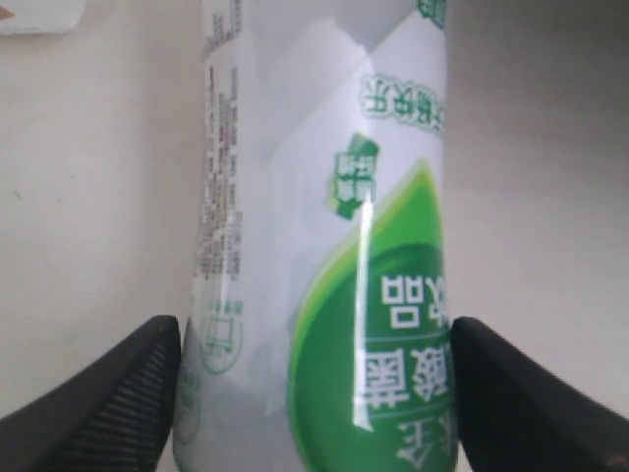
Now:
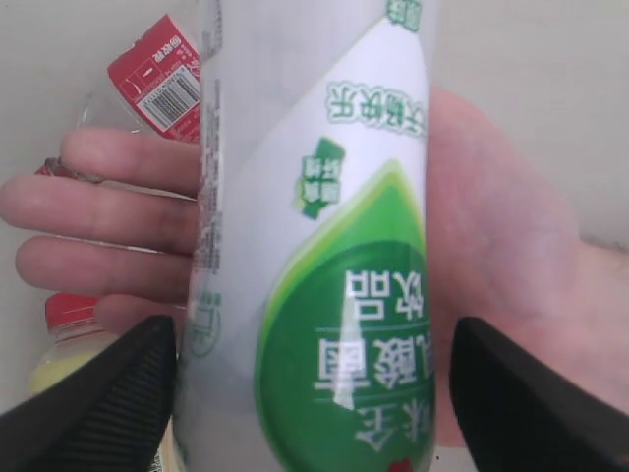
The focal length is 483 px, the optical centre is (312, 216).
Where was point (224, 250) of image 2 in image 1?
moved
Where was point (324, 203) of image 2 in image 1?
moved
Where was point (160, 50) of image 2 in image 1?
out of view
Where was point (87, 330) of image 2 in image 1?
out of view
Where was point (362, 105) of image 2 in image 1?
moved
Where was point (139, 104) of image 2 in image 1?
out of view
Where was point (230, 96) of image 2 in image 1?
moved
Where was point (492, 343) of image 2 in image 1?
on the gripper
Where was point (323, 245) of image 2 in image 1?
moved
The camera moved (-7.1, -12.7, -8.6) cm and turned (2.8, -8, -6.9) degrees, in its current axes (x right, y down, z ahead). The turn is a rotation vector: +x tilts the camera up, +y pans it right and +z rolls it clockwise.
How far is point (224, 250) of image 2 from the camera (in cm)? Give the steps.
In image 1: it moved, so can't triangulate
Depth ≈ 9.9 cm
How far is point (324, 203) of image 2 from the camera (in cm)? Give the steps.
In image 1: it moved, so can't triangulate
Depth ≈ 9.3 cm
